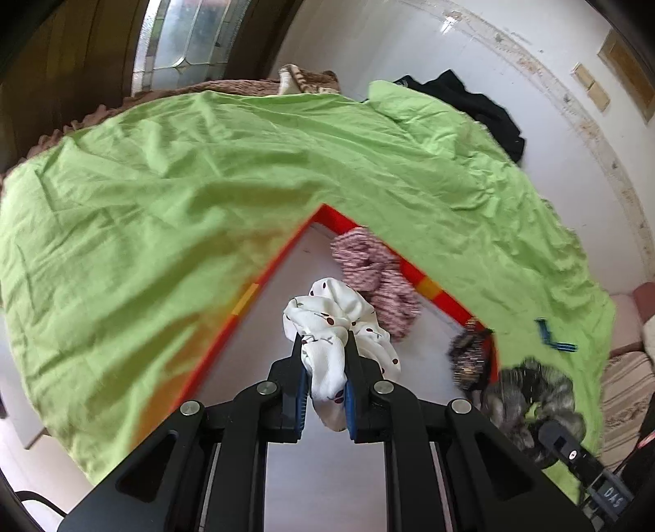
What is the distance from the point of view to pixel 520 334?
1.129ft

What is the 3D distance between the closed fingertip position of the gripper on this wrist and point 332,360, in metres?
0.041

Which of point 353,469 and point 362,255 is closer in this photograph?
point 353,469

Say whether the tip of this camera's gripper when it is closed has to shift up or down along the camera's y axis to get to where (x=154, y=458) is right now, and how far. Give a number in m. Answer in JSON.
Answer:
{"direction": "down", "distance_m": 0.017}

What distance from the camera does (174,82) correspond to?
0.511 m

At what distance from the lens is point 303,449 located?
12.4cm

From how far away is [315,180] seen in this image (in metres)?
0.265

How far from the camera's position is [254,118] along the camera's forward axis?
0.297 meters

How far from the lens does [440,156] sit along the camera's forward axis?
444 millimetres

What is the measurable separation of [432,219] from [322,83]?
1.549 feet

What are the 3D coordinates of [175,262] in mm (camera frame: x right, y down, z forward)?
(-99, -7, 145)

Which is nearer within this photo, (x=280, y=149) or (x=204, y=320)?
(x=204, y=320)

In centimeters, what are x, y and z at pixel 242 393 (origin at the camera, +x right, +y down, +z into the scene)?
(-2.7, 3.9, 7.4)

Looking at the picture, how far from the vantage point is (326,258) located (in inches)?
8.66

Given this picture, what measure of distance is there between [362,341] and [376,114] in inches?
20.56

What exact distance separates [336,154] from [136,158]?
27.8 centimetres

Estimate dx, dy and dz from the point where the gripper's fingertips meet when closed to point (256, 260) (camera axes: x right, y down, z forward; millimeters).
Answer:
(-52, -45, 54)

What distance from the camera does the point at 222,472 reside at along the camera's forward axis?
1.63 inches

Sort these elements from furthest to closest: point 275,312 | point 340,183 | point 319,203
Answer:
point 340,183, point 319,203, point 275,312

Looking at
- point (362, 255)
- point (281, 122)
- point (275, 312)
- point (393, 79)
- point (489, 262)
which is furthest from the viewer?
point (393, 79)

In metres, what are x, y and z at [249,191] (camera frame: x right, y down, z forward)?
(-0.067, -0.073, 0.208)

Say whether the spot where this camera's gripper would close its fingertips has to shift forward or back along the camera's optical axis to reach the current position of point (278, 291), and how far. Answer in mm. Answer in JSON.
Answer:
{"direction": "forward", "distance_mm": 49}

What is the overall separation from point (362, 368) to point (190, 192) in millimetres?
177

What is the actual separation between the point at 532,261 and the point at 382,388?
0.633m

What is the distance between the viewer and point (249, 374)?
5.43 inches

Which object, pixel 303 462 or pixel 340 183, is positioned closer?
pixel 303 462

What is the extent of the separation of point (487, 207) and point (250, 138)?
509 mm
